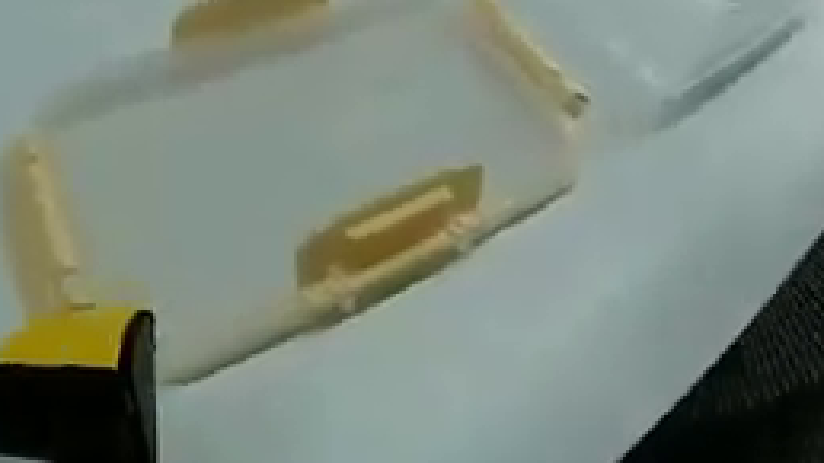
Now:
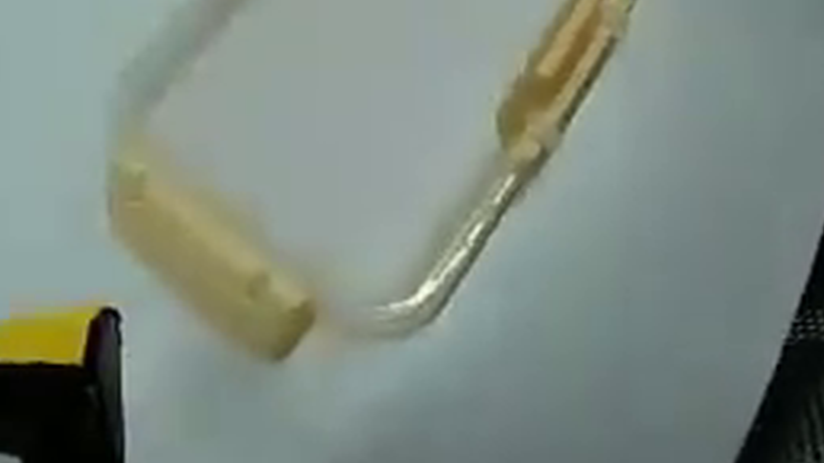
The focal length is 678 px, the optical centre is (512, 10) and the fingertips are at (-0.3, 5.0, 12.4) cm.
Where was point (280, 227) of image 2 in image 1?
[104, 252]
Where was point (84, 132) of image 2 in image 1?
[8, 110]
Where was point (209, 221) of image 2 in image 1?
[59, 218]
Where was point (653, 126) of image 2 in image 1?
[454, 335]
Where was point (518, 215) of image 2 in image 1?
[299, 346]
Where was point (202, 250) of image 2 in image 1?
[42, 233]
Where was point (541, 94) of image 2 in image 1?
[347, 256]
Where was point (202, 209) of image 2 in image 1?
[60, 208]
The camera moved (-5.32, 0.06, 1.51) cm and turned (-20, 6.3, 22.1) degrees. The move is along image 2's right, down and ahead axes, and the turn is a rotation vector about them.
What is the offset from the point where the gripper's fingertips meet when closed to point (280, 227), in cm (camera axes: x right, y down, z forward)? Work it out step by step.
Same point in image 1: (104, 252)
Lens distortion: too large to triangulate
Depth ≈ 16.0 cm
Right of the camera ≈ -5.9 cm
Down from the camera ≈ 5.5 cm
Offset = (right, down, depth) - fingertips = (-5.9, 5.5, 16.0) - (-0.3, 5.0, 12.4) = (-5.6, 0.5, 3.6) cm
Between the fingers? no
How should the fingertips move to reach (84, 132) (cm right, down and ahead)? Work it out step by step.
Same point in image 1: (8, 110)
Lens distortion: too large to triangulate
Depth ≈ 16.7 cm
Right of the camera ≈ -12.5 cm
Down from the camera ≈ 3.6 cm
Offset = (right, down, depth) - fingertips = (-12.5, 3.6, 16.7) - (-0.3, 5.0, 12.4) = (-12.2, -1.4, 4.3) cm
Between the fingers? no
